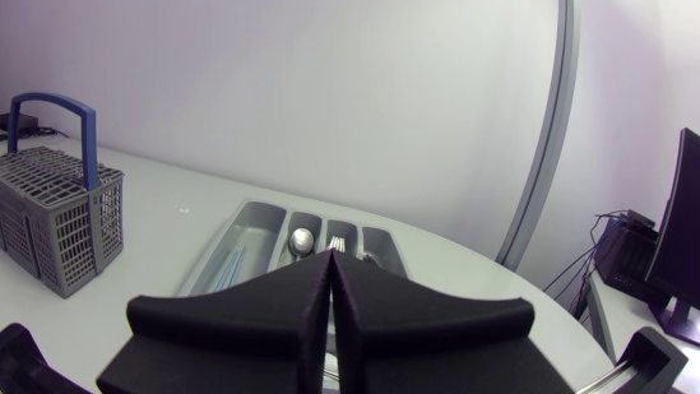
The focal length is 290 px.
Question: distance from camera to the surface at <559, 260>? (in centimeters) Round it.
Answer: 102

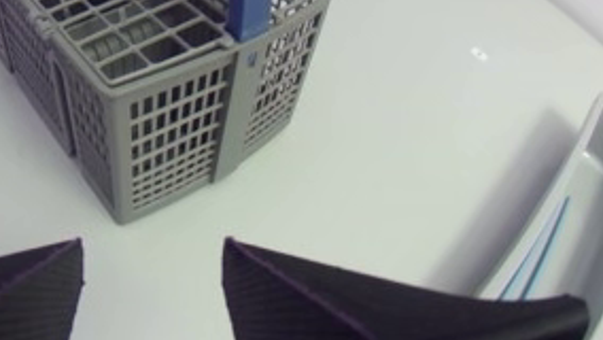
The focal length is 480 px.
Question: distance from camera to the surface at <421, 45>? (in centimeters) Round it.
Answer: 45

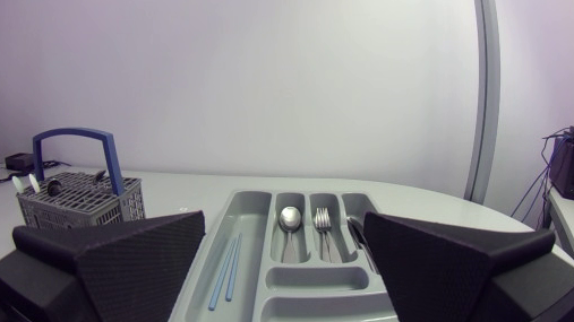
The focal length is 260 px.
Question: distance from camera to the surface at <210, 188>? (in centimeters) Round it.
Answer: 69

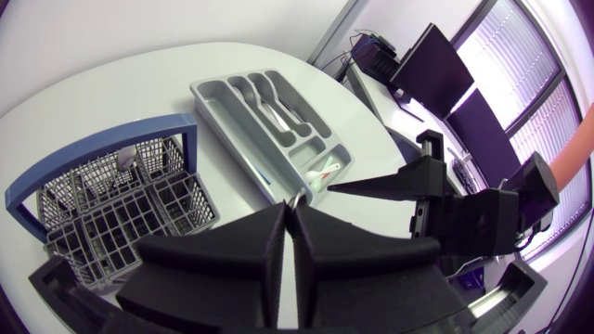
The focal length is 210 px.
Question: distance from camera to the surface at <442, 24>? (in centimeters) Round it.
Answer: 132

